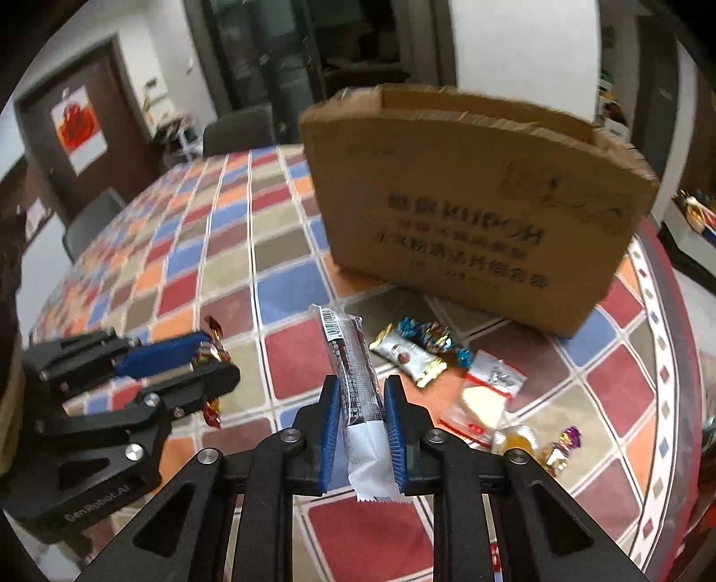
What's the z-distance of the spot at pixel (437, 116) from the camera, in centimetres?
It's about 11.5 cm away.
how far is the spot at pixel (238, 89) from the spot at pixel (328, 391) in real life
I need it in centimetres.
About 203.7 cm.
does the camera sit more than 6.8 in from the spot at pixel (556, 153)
no
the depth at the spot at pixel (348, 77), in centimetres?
Its depth is about 131.3 cm.
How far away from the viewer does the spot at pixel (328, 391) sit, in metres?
Looks like 0.100 m.
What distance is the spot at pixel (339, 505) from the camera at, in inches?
Close to 5.7 in.
